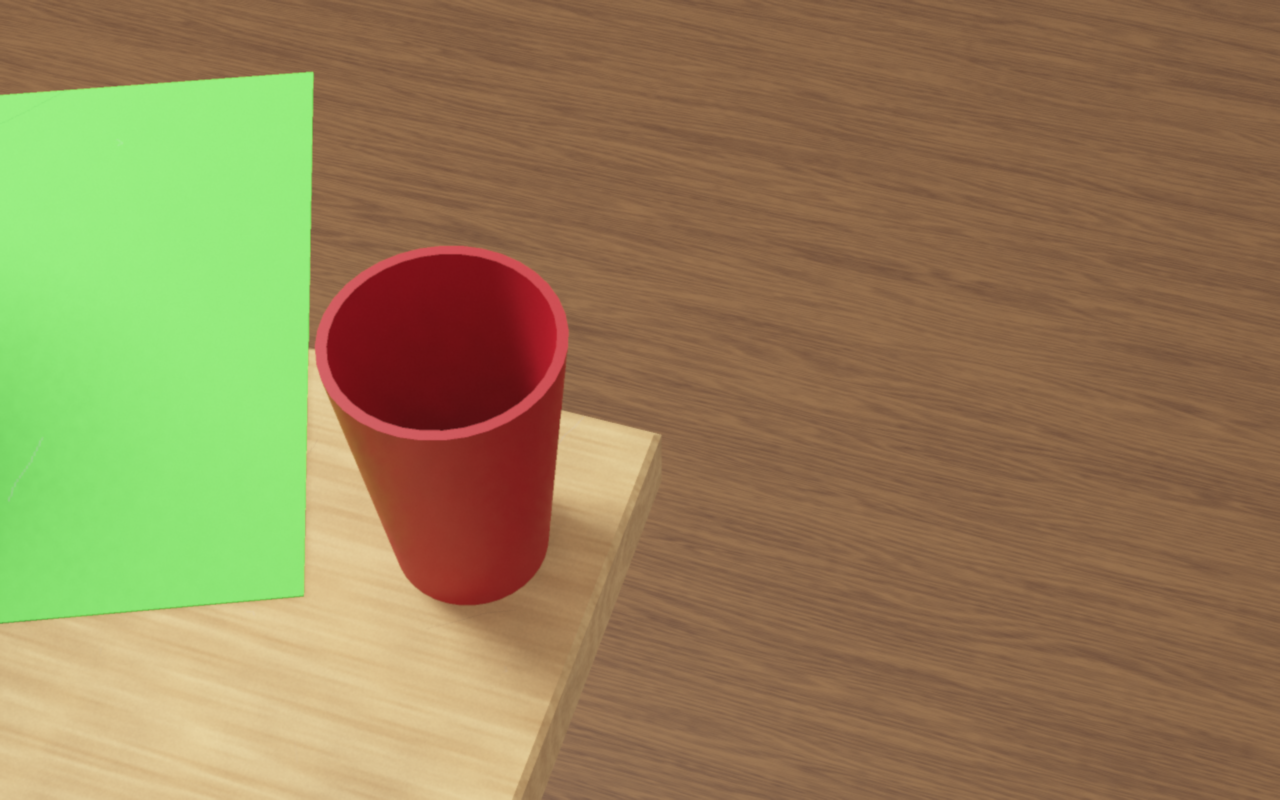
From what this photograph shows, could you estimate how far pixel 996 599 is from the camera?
4.205 feet

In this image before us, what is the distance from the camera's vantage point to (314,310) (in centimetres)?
145.4

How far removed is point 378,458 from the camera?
18.74 inches

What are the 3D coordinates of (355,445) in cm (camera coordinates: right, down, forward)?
(-7.5, 1.2, 48.2)

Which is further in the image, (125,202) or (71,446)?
(125,202)

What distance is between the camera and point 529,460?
487mm

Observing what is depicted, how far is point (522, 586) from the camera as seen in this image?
0.544 m

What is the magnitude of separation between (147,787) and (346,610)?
7.6 cm

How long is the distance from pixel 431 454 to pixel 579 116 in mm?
1154

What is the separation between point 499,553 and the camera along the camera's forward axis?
20.39 inches

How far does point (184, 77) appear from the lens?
63.99 inches

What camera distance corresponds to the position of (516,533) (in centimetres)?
51.4

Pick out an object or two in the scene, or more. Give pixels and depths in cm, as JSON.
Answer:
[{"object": "cup", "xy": [443, 374], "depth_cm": 53.1}]

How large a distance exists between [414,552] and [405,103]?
1134 millimetres

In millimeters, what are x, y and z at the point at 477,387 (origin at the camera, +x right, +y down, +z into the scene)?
(-48, -4, 535)

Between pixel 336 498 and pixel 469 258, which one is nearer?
pixel 469 258

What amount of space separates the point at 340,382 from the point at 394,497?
34 mm

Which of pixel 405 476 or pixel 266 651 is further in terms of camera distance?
pixel 266 651
